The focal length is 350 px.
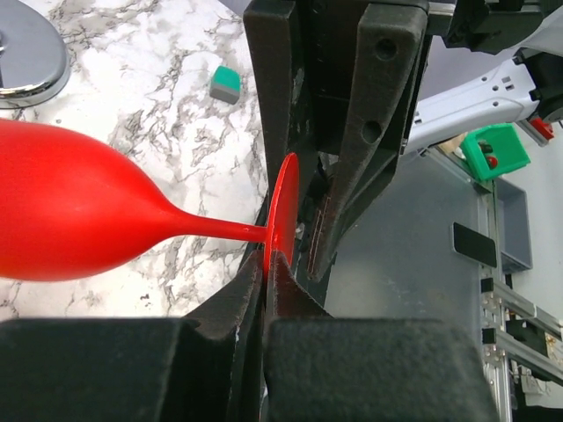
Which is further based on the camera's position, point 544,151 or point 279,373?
point 544,151

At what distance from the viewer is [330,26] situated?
0.139 m

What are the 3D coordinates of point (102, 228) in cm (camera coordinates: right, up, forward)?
(-7.3, -0.5, 13.8)

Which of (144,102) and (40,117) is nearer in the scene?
(40,117)

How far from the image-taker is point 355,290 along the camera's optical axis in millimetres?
556

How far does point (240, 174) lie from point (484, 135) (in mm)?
729

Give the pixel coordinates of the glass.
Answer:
[80, 212]

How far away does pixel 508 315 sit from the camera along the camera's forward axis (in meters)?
0.758

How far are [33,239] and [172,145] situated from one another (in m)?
0.371

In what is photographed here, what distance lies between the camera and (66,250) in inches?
5.10

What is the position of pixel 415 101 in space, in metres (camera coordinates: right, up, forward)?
(0.065, 0.057, 0.171)

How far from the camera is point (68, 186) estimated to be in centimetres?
13.1

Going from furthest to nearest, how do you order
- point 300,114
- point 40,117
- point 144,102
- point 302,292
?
point 144,102, point 40,117, point 300,114, point 302,292

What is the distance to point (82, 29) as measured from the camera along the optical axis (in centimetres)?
45.8

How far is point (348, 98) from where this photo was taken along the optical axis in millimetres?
168

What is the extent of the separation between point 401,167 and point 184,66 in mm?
469

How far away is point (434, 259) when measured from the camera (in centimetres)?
68.7

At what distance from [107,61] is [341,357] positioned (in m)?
0.542
